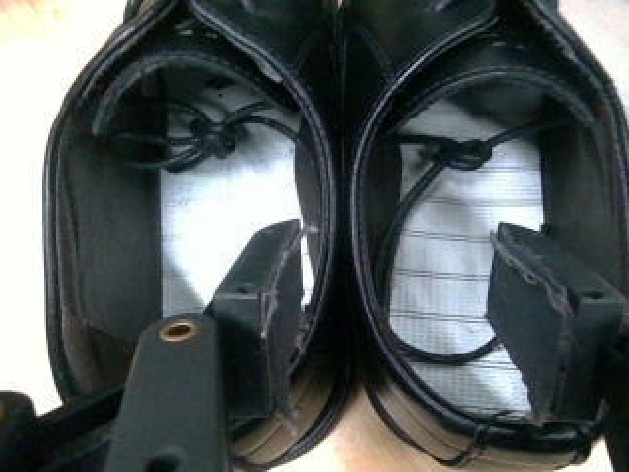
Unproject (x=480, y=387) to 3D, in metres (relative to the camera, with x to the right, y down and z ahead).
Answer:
(0.065, 0.059, 0.162)

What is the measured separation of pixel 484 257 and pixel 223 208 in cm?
11.5

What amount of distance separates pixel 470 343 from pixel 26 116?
243 mm

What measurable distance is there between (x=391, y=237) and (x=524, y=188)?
0.211ft

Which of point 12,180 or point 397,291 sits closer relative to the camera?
point 397,291

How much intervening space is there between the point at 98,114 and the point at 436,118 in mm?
133

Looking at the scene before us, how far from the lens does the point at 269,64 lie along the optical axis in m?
0.112

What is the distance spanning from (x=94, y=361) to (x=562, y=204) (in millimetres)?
162

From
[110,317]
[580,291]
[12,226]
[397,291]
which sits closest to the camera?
[580,291]

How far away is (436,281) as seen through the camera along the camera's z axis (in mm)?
175

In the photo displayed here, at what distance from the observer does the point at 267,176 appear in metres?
0.201

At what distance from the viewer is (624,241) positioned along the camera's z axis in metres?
0.104

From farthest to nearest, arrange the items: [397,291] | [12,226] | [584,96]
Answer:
[12,226]
[397,291]
[584,96]

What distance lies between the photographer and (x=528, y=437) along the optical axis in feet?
0.251

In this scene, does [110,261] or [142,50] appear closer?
[142,50]

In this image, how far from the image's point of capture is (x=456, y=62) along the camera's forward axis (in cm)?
11.3

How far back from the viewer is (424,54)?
112mm

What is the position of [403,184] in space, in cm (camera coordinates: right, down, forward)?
(3.8, -2.2, 18.3)

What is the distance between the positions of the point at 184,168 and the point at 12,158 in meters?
0.099

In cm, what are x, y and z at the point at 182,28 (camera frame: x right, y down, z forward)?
(-3.6, -5.7, 12.2)

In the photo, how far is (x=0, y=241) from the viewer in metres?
0.217

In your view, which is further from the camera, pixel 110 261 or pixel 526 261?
pixel 110 261

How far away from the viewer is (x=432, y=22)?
4.64 inches
